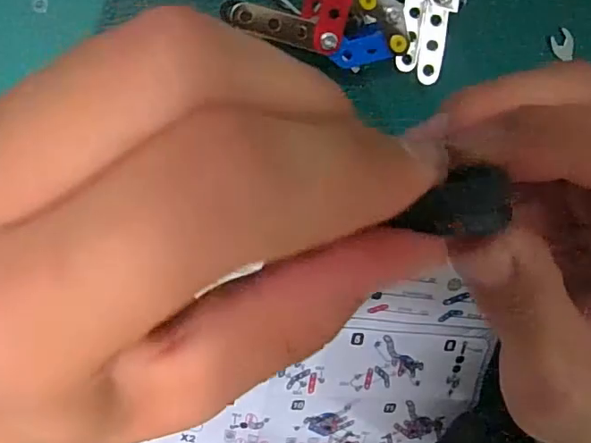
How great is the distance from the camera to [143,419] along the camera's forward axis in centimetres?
10.5

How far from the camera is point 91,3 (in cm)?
19.6

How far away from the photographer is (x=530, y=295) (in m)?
0.111

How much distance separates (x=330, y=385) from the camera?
0.250 meters
